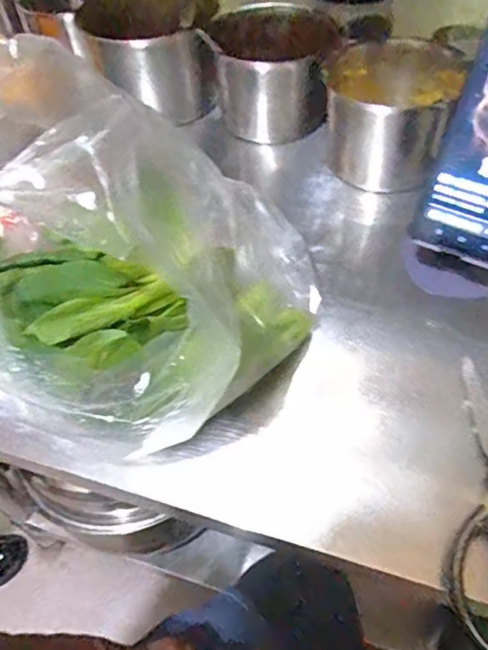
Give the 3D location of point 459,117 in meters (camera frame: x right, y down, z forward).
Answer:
(0.154, -0.148, 0.378)

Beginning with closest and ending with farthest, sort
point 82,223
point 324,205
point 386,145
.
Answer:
point 82,223, point 386,145, point 324,205

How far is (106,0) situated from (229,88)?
0.204 m

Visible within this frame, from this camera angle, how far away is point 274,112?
0.581 meters

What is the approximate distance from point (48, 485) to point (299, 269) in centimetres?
49.2

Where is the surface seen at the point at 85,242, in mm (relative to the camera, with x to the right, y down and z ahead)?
(-67, -35, 226)

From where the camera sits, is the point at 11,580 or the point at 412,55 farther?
the point at 11,580

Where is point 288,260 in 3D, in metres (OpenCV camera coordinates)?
(0.036, -0.052, 0.426)

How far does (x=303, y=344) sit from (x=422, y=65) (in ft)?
1.073

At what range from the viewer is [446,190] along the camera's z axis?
392 mm

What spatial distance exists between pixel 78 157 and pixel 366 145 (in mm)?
366

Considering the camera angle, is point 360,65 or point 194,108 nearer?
point 360,65

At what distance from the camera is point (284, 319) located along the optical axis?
1.286 feet

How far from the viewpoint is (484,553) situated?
1.075 ft

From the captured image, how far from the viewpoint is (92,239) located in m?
0.223

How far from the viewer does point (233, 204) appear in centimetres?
41.1

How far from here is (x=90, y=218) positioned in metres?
0.223

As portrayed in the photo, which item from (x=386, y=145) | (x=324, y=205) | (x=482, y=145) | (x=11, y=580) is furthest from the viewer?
(x=11, y=580)

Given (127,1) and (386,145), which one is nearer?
(386,145)

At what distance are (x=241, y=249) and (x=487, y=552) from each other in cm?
25.0

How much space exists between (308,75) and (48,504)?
0.643 meters

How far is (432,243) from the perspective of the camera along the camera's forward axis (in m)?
0.406

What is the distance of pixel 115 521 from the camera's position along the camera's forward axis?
0.761m
